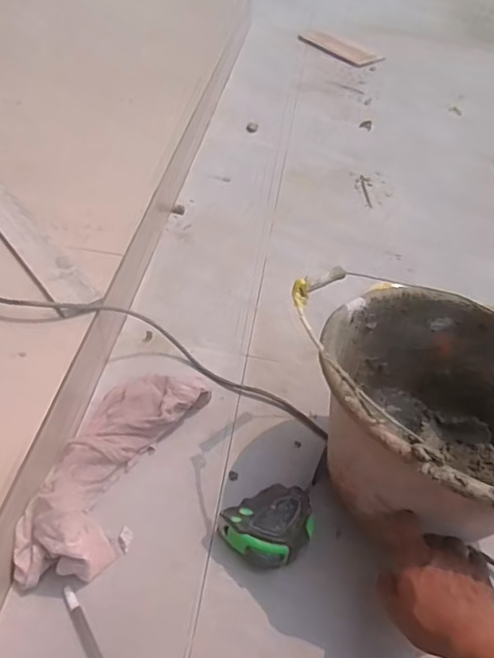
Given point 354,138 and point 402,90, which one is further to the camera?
point 402,90

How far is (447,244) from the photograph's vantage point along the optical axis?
3.193 ft

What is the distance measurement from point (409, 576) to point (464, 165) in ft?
3.163

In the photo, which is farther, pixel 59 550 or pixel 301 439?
pixel 301 439

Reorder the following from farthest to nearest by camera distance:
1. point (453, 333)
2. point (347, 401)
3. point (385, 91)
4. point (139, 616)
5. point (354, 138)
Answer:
point (385, 91) → point (354, 138) → point (453, 333) → point (139, 616) → point (347, 401)

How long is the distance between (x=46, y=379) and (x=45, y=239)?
240mm

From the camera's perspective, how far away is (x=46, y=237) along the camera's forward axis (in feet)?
2.401

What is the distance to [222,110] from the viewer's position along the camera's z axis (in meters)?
1.218

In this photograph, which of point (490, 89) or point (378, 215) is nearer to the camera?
point (378, 215)

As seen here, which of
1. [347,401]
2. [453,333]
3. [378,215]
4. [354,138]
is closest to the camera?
[347,401]

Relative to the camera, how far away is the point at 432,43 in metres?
1.626

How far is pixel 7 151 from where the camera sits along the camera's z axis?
0.863 metres

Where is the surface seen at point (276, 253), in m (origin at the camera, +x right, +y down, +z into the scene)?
(0.051, -0.133, 0.919)

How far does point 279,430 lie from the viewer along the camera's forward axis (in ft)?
2.230

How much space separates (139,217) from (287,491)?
0.451 m

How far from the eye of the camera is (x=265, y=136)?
46.19 inches

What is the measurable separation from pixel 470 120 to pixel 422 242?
1.775 ft

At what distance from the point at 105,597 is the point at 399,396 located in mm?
416

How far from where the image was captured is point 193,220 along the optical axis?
3.129ft

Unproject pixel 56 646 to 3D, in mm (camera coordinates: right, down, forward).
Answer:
(-183, 306, 503)

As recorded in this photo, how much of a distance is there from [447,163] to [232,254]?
57.6cm

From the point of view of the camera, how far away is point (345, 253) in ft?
3.050

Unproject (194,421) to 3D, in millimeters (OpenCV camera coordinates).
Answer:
(-68, 121, 681)
